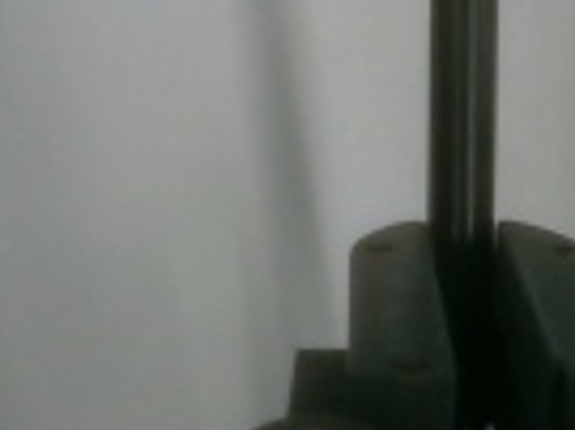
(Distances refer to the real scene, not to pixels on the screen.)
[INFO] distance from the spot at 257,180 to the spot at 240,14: 3cm
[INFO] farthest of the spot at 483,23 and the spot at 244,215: the spot at 244,215
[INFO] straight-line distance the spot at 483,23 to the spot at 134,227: 8cm
